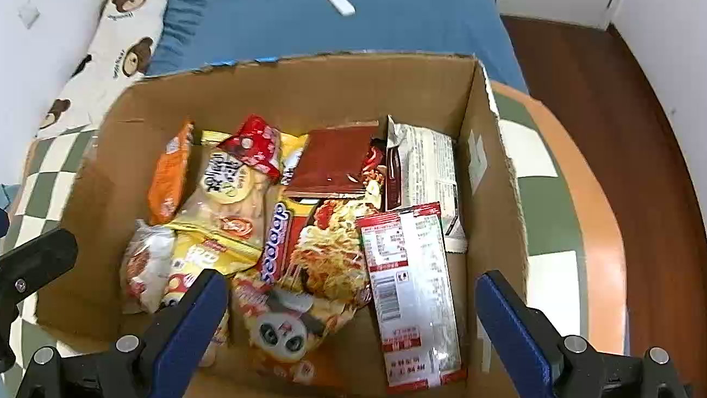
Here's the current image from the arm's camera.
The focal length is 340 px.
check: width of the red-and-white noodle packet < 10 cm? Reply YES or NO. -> YES.
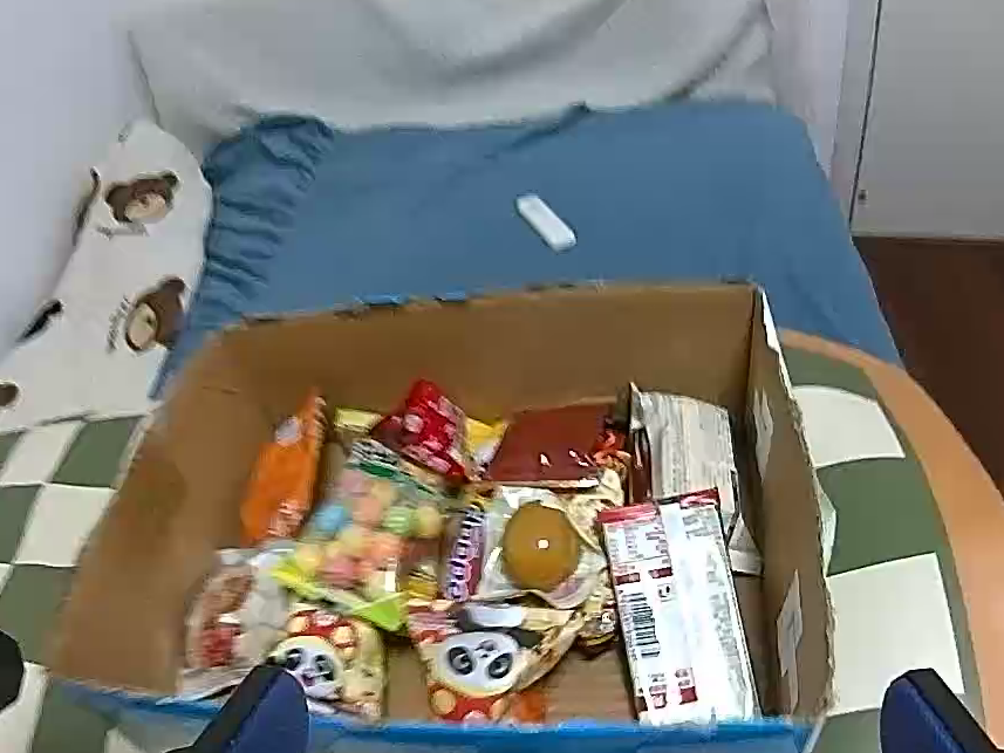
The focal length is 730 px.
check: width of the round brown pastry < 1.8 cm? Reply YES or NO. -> NO.
